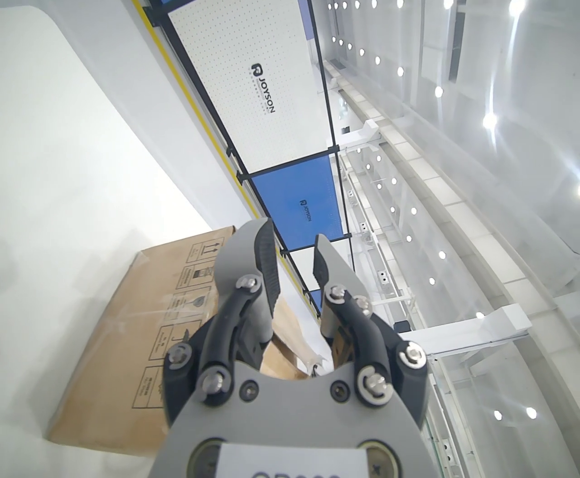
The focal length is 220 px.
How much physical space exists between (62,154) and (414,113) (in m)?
8.348

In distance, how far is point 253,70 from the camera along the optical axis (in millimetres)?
1743

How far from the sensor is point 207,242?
28.7 centimetres

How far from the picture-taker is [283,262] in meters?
3.319

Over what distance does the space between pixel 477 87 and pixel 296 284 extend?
19.650 feet

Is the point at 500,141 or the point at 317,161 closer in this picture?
the point at 317,161

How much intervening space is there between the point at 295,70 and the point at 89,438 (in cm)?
227.0

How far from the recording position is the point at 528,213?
436.2cm

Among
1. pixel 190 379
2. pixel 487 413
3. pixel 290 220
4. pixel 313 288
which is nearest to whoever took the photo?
pixel 190 379

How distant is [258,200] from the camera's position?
8.830 ft

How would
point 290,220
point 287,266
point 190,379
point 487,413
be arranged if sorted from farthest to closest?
point 487,413 → point 287,266 → point 290,220 → point 190,379

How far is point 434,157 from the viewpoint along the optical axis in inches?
253.37

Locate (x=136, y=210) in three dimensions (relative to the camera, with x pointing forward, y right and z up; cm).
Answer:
(33.8, -25.6, 4.6)

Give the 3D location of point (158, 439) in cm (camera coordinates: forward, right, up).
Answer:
(14.3, -9.9, -14.3)

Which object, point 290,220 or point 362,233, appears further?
point 362,233

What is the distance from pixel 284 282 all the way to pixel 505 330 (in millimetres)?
5051

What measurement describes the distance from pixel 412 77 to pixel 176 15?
7.025m

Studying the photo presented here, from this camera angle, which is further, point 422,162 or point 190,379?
point 422,162

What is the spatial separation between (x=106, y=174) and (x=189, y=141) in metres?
1.596

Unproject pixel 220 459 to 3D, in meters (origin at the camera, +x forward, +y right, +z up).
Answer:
(0.047, -0.018, -0.051)

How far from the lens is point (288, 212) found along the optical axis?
287.1 cm

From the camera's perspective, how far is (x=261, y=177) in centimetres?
248.0

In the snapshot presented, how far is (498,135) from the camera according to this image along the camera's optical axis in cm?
451.6
